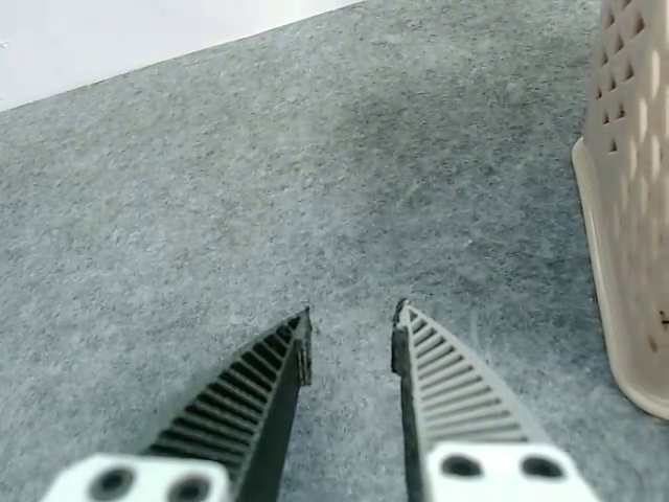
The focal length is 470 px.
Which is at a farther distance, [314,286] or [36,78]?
[36,78]

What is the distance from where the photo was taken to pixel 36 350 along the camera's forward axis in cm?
26.0

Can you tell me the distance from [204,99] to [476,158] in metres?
0.22

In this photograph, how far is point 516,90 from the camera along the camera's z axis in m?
0.28

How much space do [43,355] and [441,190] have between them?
231mm

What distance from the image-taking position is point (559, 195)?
22.4 cm

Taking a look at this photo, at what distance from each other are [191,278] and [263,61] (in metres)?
0.21

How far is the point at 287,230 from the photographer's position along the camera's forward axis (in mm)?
260

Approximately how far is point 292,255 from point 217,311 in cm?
4.7

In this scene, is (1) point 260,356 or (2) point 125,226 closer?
(1) point 260,356

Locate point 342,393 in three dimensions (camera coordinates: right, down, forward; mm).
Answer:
(4, 59, 196)

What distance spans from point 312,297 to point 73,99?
1.145 feet

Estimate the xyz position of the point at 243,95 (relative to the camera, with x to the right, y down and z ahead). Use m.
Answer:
(-0.069, -0.117, 0.358)

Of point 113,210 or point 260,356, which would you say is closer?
point 260,356

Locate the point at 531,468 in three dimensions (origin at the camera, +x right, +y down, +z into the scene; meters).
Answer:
(0.033, 0.036, 0.078)

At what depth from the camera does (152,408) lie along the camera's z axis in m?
0.22

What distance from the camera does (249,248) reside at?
0.854ft

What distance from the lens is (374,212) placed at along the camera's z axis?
0.25 metres

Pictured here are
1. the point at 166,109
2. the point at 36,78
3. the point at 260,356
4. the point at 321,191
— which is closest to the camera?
the point at 260,356

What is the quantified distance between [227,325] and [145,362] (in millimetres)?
44

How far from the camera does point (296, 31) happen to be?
39.7 cm

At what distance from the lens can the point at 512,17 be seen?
0.32 metres

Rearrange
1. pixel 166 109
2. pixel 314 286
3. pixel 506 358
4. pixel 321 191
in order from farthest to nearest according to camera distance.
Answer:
pixel 166 109 > pixel 321 191 > pixel 314 286 > pixel 506 358
